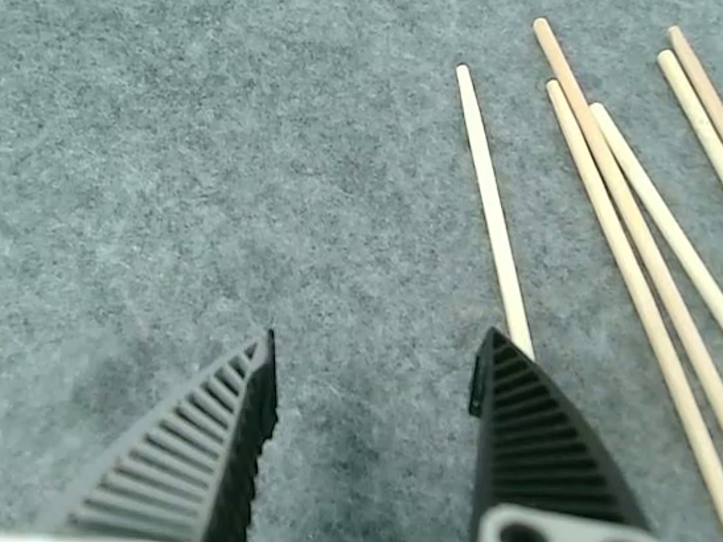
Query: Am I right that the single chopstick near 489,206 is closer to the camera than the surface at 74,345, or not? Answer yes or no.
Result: no
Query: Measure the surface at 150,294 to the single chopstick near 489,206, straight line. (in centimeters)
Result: 10.5 cm
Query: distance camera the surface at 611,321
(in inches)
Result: 7.2 in
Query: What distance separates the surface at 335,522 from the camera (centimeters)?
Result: 14.7 cm
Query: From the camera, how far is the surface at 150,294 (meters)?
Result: 0.160 m
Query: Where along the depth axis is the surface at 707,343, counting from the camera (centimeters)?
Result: 18.3 cm
